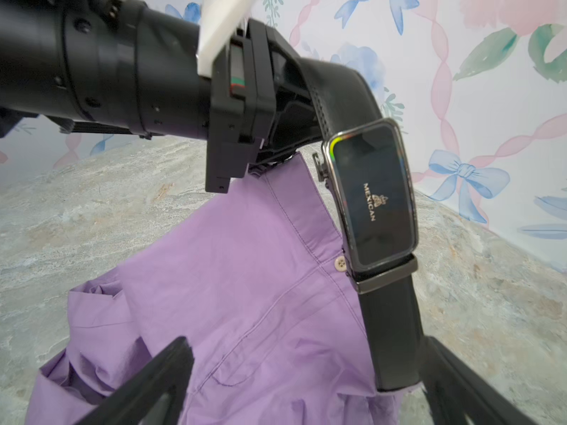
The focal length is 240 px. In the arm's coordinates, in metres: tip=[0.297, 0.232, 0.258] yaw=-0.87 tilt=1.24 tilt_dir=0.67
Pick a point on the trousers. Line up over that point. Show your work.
Trousers: pixel (223, 275)
Where the gripper would land: (293, 410)
Gap right in the image ≈ -0.075 m
Gap up in the image ≈ 0.094 m
Image right, in the arm's axes = (cos(yaw), sin(yaw)) = (cos(-0.87), sin(-0.87)) = (0.645, -0.764)
Image up, in the arm's axes = (-sin(yaw), cos(yaw)) = (0.764, 0.645)
Move = gap right × image right + gap up × image up = -0.075 × (0.645, -0.764) + 0.094 × (0.764, 0.645) = (0.023, 0.118) m
Target = tip + move = (0.297, 0.232) + (0.023, 0.118) = (0.320, 0.350) m
Length of the move = √(0.023² + 0.118²) = 0.120 m
Lined up before moving (within 0.02 m)? 0.120 ≥ 0.02, so no
